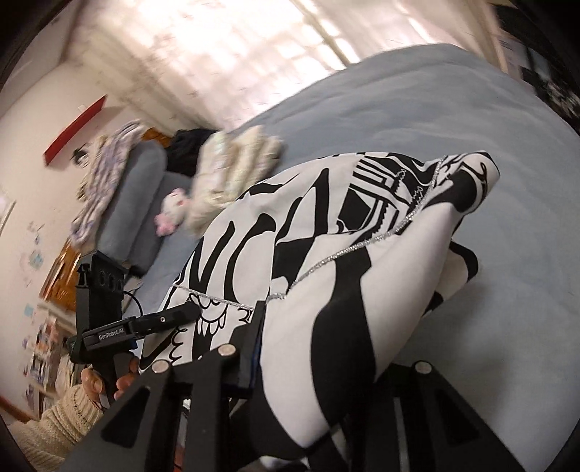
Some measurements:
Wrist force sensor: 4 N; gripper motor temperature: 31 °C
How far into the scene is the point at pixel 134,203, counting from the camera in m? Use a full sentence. The point at pixel 134,203 appears at a camera distance of 0.825m.
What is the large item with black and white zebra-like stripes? A piece of cloth
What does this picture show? A black and white patterned cloth is held up by a gripper over a grey-blue bed in a room, with a hand holding a black device at the left.
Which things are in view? Striped cloth, bed, pillows, pink soft toy, hand, black gripper, curtains
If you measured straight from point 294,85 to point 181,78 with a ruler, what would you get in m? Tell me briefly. The estimated distance from point 181,78 to point 294,85 is 0.762m.
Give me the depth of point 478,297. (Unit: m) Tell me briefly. Along the camera's viewing axis, point 478,297 is 0.169m out.
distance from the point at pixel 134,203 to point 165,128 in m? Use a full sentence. Going straight from the point at pixel 134,203 to point 165,128 covers 0.981m.
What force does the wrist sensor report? The wrist sensor reports a force of 4 N.
